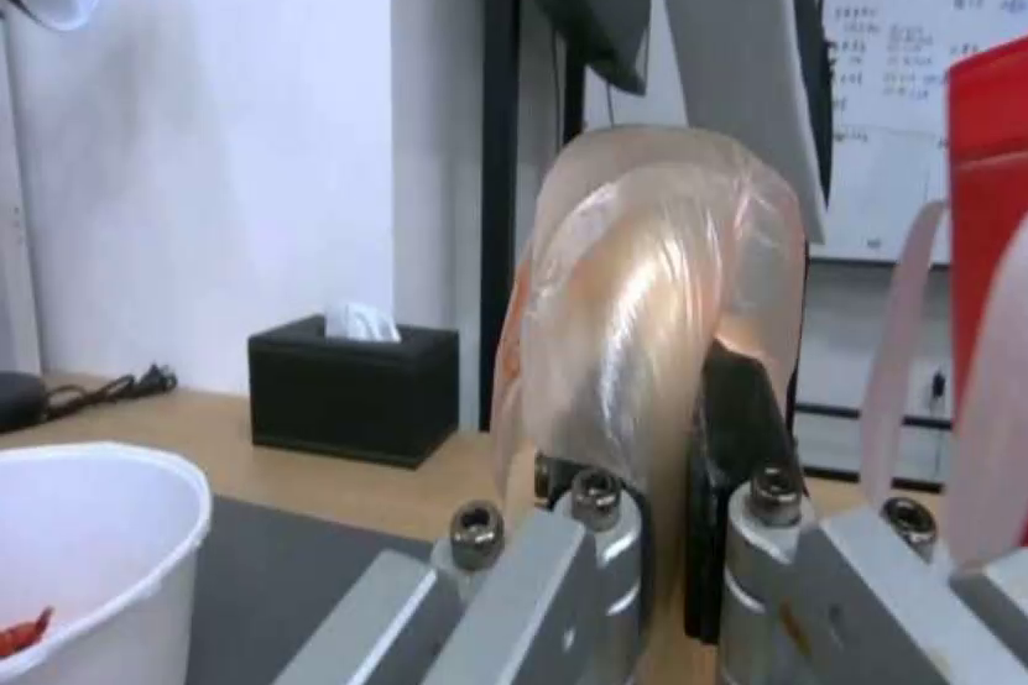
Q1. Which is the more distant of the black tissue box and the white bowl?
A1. The black tissue box.

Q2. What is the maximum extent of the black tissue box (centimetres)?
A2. 22.6 cm.

